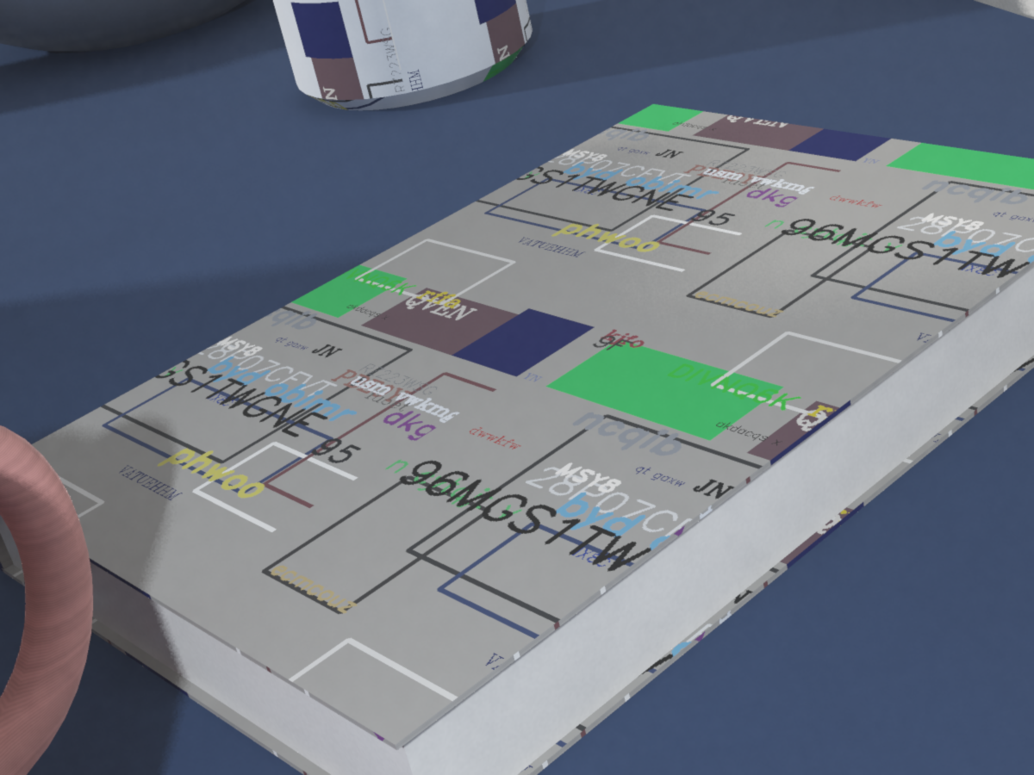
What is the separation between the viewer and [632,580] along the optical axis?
251mm

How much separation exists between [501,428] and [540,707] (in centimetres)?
6.3

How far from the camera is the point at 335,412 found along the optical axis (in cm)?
31.0

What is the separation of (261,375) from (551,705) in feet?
0.373

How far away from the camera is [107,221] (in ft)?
1.619

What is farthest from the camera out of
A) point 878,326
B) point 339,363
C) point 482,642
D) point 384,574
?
point 339,363

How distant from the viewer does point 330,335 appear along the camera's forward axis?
0.340 metres

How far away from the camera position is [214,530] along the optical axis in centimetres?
28.2

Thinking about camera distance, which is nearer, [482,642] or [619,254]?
[482,642]

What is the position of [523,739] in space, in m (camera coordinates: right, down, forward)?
(0.001, 0.051, 0.243)

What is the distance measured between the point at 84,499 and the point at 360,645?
0.081 m

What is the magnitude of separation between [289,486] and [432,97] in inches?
10.35

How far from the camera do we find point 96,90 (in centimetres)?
62.3

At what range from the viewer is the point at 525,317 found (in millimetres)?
329

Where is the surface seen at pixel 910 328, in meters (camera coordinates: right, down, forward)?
(0.069, -0.010, 0.293)

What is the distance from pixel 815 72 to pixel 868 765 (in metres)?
0.288

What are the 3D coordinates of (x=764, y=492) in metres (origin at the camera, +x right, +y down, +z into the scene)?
(0.040, 0.017, 0.269)

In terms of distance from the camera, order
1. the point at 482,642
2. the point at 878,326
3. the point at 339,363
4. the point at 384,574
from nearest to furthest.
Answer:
1. the point at 482,642
2. the point at 384,574
3. the point at 878,326
4. the point at 339,363

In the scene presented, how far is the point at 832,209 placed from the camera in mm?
343

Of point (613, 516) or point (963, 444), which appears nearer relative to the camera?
point (613, 516)

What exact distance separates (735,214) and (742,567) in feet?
0.345

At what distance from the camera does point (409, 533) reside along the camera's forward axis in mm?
268

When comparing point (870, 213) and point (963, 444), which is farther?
point (870, 213)
